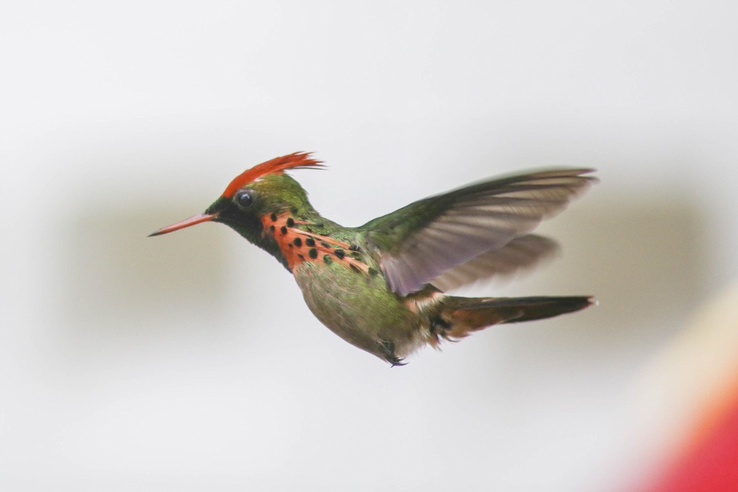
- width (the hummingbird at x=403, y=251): 2.5 centimeters
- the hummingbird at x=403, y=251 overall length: 6.8 centimeters
